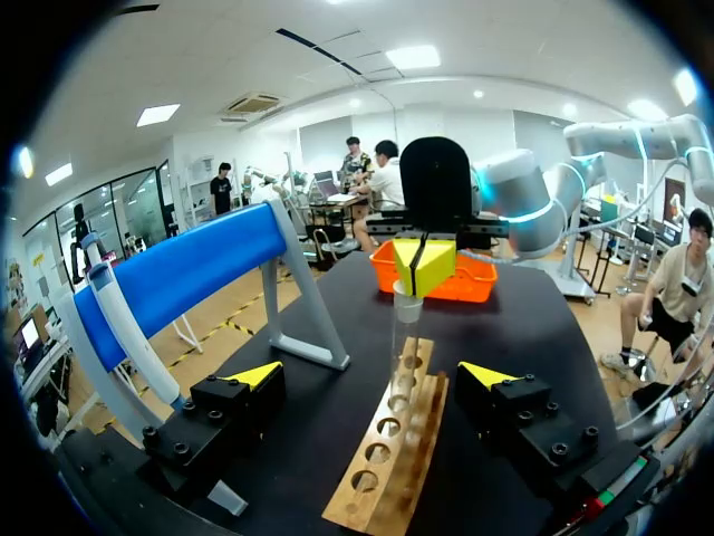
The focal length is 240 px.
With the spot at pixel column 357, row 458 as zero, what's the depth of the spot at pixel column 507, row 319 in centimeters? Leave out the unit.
27.5

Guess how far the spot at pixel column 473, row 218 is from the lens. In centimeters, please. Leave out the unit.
19.7

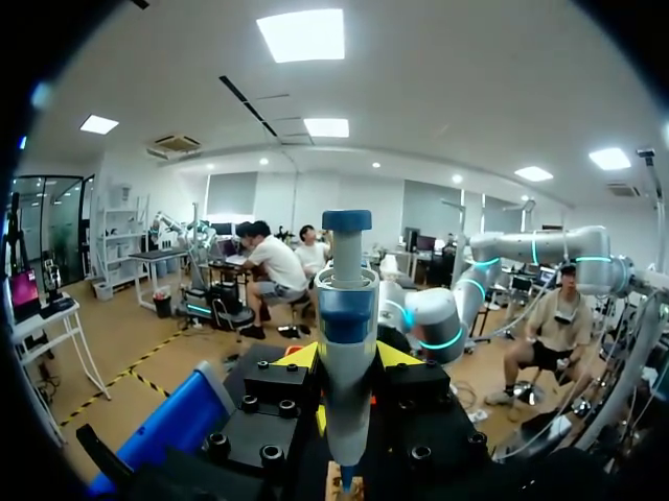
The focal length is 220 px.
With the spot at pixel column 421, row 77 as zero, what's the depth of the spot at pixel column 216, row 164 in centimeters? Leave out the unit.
271.5

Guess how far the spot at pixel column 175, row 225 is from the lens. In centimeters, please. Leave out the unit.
207.0

